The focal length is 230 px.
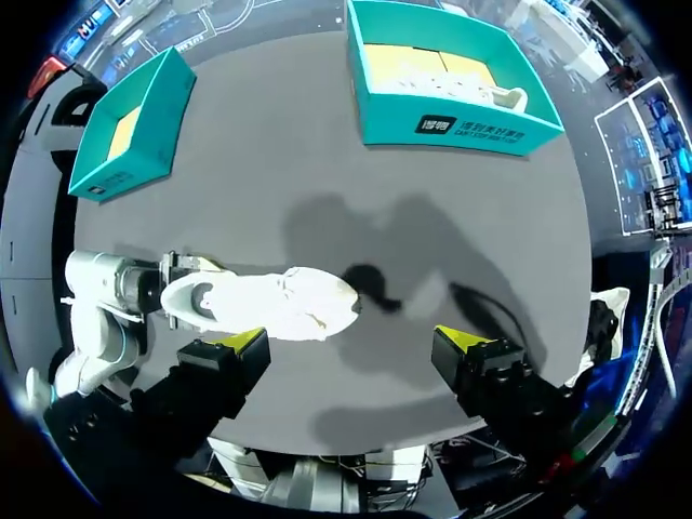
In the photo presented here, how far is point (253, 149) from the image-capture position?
0.36m

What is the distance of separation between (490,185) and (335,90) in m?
0.35

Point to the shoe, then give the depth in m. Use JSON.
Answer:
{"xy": [270, 303], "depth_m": 0.290}

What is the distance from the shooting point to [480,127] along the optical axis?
11.31 inches

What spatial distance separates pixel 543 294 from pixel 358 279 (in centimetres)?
40.8

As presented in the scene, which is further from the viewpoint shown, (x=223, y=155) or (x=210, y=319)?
(x=223, y=155)

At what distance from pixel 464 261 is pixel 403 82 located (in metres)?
0.32

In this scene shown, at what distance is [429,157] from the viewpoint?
0.37m

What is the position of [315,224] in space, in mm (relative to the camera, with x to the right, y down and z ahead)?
(-57, -40, 359)

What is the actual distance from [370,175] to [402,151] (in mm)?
75

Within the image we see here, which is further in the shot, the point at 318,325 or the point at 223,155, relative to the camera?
the point at 223,155

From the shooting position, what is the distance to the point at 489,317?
0.36m

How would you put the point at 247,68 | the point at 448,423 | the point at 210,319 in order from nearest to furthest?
the point at 210,319, the point at 448,423, the point at 247,68

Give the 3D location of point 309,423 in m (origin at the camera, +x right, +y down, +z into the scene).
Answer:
(-0.078, 0.330, 0.339)

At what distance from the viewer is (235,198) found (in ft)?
1.18

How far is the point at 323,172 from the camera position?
36.3cm

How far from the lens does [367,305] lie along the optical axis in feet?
1.16

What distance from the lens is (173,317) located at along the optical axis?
0.29 m
